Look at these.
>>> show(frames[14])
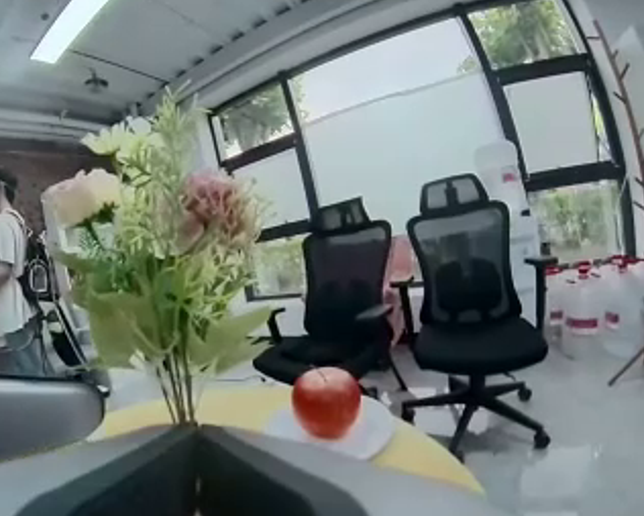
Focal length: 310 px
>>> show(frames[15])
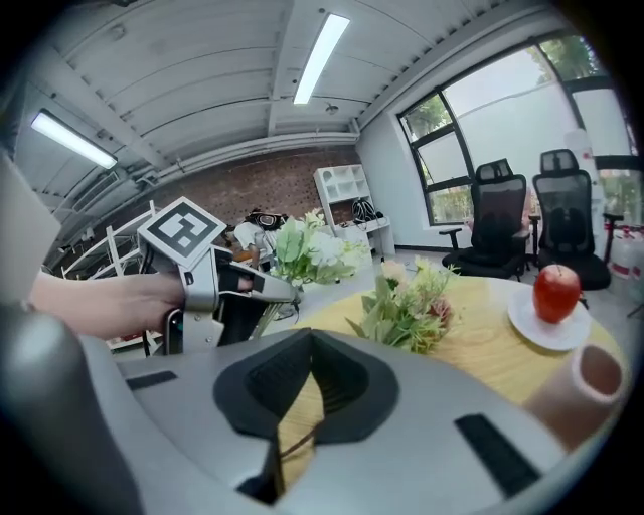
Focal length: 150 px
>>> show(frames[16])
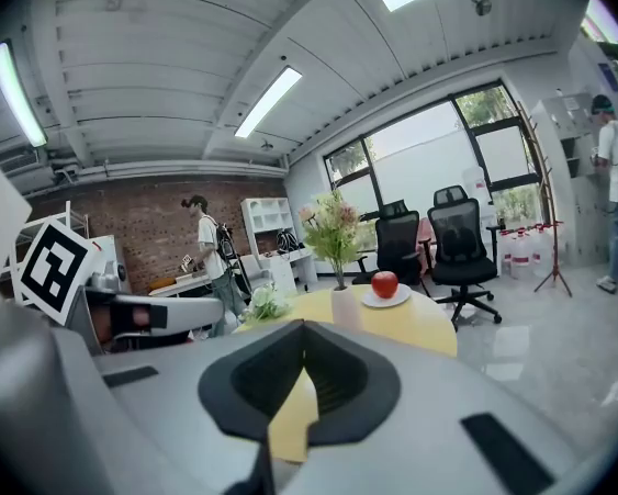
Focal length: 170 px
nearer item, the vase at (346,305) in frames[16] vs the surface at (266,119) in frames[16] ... vase at (346,305) in frames[16]
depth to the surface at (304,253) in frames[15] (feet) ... 0.7
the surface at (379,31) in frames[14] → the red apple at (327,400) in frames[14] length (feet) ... 10.5
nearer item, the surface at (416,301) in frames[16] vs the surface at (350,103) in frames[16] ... surface at (416,301) in frames[16]
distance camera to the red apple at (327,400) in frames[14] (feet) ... 1.1
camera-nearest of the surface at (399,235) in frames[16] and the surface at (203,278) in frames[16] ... surface at (399,235) in frames[16]
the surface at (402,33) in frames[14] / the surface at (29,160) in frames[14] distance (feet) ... 11.9
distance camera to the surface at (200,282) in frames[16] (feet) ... 6.7
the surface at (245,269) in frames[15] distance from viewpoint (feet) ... 0.5
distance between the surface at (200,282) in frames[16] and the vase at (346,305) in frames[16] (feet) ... 7.9
